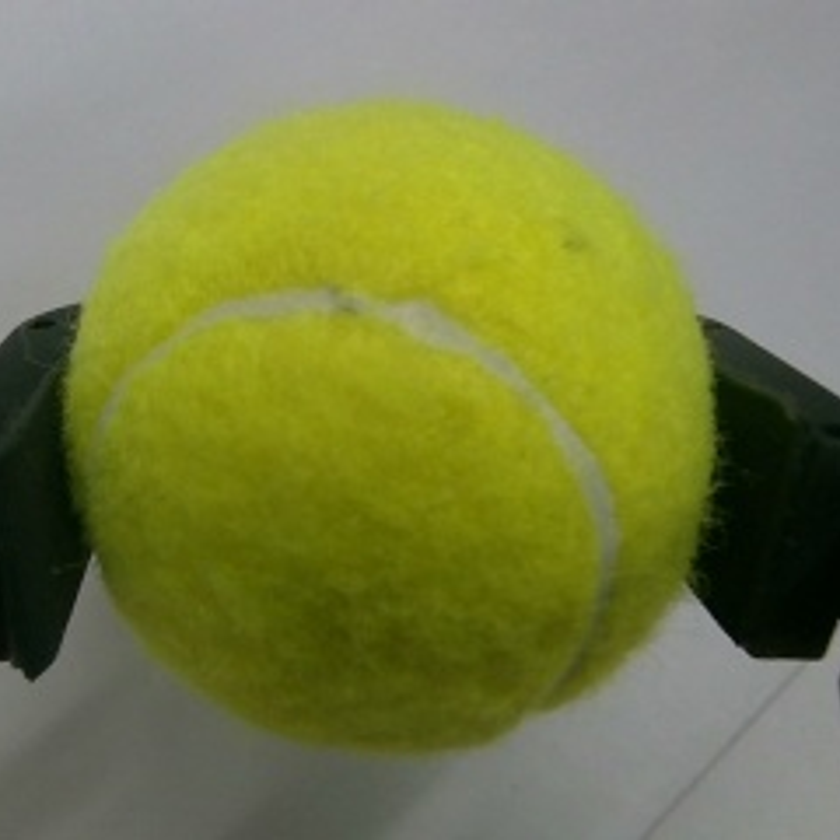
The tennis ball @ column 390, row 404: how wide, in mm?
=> 66mm
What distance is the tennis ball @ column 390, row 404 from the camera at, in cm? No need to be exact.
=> 6cm
